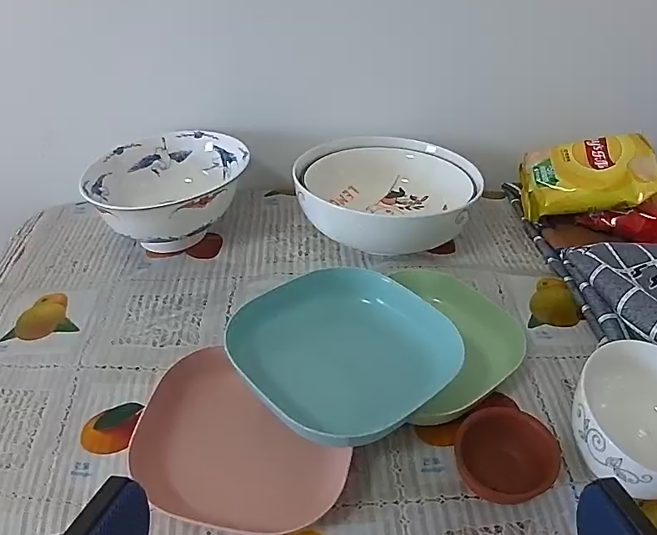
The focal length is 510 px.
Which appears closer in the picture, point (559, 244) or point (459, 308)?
point (459, 308)

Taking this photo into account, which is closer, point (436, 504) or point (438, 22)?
point (436, 504)

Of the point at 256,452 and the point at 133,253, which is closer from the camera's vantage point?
the point at 256,452

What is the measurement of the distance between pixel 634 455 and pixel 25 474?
45.0 cm

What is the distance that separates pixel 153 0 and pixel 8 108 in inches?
9.13

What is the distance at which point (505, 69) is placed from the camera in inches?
23.06

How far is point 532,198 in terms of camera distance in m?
0.543

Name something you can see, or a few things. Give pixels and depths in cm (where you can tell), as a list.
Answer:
- blue-patterned bowl [166,188]: 57.8 cm
- green plate [468,341]
- pink plate [238,449]: 32.7 cm
- white bowl [649,417]: 32.9 cm
- brown dish [506,452]: 31.3 cm
- blue plate [343,351]: 35.9 cm

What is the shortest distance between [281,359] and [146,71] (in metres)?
0.406

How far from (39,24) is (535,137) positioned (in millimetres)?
646

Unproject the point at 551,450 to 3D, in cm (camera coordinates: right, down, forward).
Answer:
(14.5, 11.6, 29.6)

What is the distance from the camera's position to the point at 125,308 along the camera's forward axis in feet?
1.478

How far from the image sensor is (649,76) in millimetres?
586

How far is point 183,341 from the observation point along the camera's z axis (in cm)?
41.3

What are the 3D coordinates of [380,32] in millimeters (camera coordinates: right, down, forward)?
(56, -276, 557)

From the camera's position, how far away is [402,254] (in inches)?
20.48

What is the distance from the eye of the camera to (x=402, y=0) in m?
0.536

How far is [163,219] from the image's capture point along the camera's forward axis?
45.6cm
